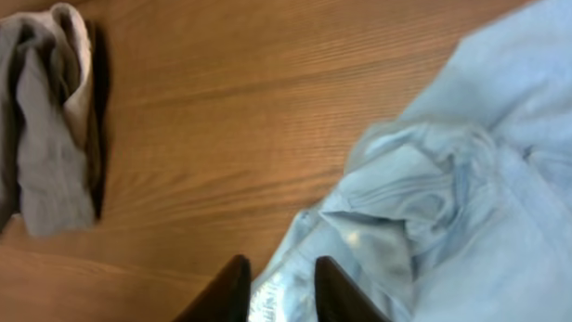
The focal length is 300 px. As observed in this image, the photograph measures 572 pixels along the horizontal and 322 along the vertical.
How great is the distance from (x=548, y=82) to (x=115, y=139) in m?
0.466

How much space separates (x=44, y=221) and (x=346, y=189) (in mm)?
387

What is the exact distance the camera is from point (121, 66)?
15.94 inches

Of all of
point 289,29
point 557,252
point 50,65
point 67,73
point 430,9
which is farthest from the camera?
point 67,73

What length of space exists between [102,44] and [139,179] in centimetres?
20.6

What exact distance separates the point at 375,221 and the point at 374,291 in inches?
2.20

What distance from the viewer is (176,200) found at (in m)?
0.362

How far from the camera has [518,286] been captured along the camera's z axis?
23.1cm

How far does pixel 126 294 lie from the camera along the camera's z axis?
39.2cm

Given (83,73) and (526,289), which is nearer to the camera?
(526,289)

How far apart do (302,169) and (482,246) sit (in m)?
0.164

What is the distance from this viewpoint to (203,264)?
0.345m

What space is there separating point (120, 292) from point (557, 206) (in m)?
0.478

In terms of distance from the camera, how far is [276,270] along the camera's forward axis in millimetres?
271

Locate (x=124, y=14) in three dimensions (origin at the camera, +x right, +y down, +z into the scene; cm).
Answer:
(-22.0, -20.0, 40.5)

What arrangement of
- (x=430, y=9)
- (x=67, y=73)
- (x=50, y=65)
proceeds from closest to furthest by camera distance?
(x=430, y=9), (x=50, y=65), (x=67, y=73)

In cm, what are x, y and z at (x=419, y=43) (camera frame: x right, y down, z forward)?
(11.6, -10.3, 26.2)

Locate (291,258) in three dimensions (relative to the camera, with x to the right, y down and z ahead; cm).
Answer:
(0.4, 8.5, 26.3)

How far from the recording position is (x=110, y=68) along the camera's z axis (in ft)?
1.358

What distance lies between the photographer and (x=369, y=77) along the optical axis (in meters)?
0.278

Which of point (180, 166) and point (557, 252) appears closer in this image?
point (557, 252)

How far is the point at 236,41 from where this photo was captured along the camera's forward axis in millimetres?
334

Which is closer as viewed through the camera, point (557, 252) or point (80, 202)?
point (557, 252)
